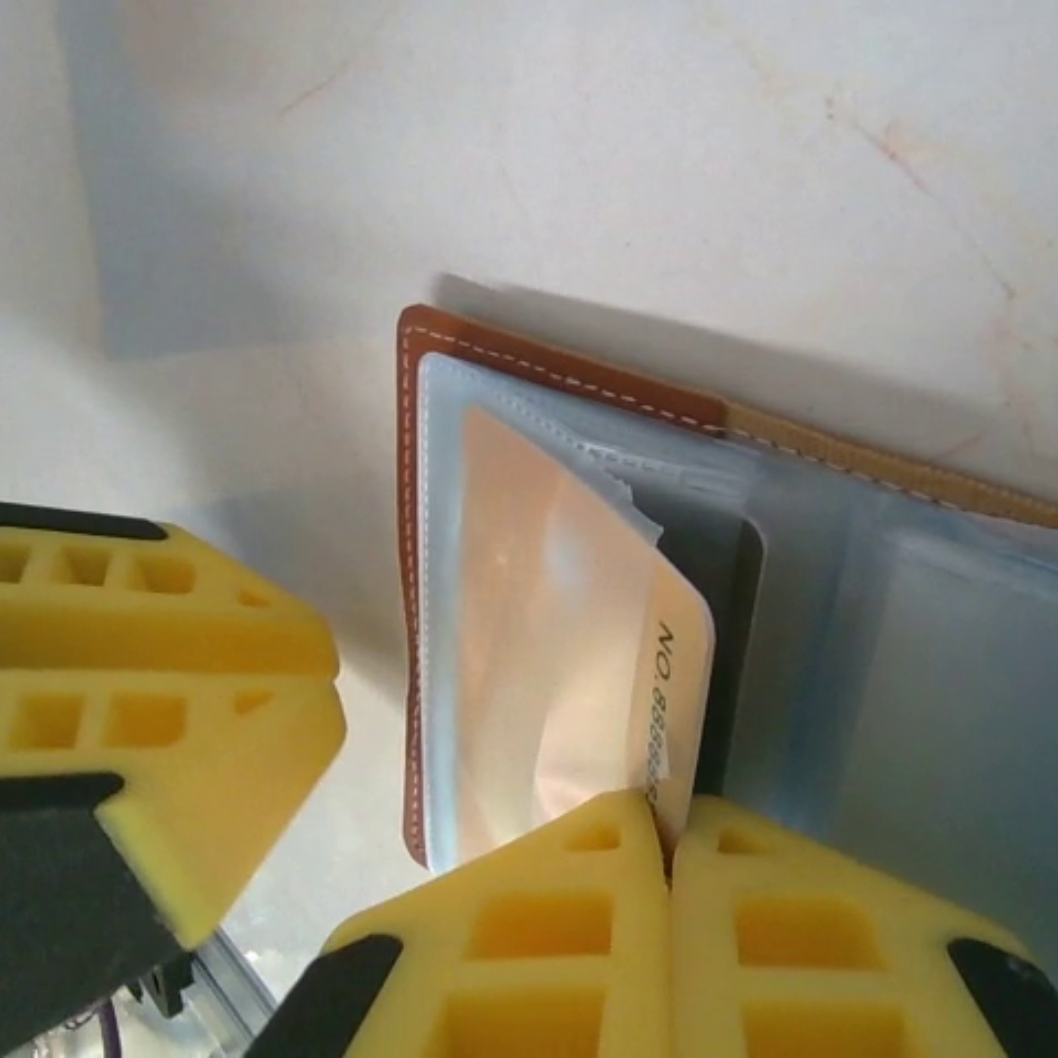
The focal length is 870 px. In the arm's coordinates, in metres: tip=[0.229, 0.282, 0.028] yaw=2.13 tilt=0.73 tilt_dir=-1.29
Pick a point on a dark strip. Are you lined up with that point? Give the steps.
Dark strip: at (732, 638)
Going straight down, the gripper lands at: (760, 776)
Offset right in the picture ≈ -0.004 m
Offset up in the picture ≈ 0.018 m
Picture right, in the arm's axes = (cos(yaw), sin(yaw)) = (cos(2.13), sin(2.13)) = (-0.531, 0.848)
Picture up, in the arm's axes = (-sin(yaw), cos(yaw)) = (-0.848, -0.531)
Move = offset right × picture right + offset up × picture up = -0.004 × (-0.531, 0.848) + 0.018 × (-0.848, -0.531) = (-0.013, -0.013) m
Goal = tip + move = (0.229, 0.282) + (-0.013, -0.013) = (0.216, 0.269) m
Length of the move = √((-0.013)² + (-0.013)²) = 0.018 m
Lined up (within 0.02 m)? 0.018 < 0.02, so yes
